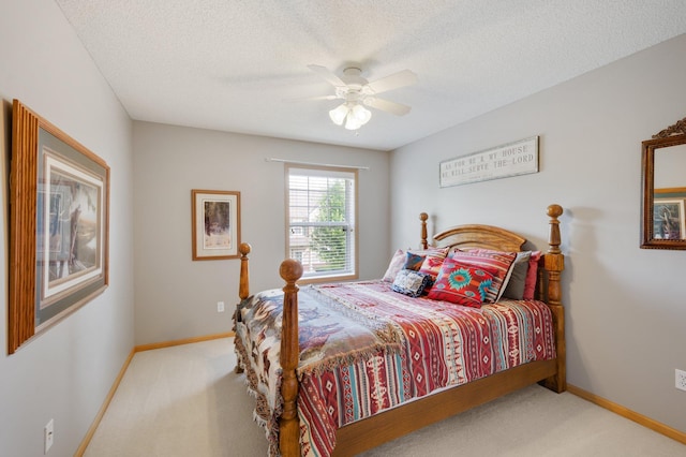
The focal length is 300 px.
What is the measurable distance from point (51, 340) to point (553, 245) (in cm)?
327

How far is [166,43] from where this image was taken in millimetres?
1926

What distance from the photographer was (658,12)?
1.68m

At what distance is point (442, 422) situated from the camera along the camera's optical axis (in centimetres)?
211

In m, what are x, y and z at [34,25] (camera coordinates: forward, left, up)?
(1.36, 1.38, 0.91)

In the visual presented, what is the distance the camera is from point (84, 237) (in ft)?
5.96

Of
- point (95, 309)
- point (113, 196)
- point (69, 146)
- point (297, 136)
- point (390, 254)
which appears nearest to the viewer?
point (69, 146)

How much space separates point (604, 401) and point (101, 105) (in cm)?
433

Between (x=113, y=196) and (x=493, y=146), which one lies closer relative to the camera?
(x=113, y=196)

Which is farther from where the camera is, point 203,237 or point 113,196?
point 203,237

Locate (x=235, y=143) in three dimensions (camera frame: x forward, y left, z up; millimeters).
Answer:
(3699, 1308, 1035)

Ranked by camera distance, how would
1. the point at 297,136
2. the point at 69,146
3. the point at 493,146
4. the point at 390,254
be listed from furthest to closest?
the point at 390,254 > the point at 297,136 > the point at 493,146 > the point at 69,146

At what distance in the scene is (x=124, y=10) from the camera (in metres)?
1.64

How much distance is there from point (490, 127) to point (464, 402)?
2.53 m

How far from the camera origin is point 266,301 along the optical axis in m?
2.35

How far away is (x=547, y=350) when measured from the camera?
238cm

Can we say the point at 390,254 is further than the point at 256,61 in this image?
Yes

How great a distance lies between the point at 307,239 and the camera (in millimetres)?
4176

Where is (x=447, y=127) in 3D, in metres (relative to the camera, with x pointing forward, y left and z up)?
(3.57, -1.22, 1.19)

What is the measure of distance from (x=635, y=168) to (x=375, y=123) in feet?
7.37

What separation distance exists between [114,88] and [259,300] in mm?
2134

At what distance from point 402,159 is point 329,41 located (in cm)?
268

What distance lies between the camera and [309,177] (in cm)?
420
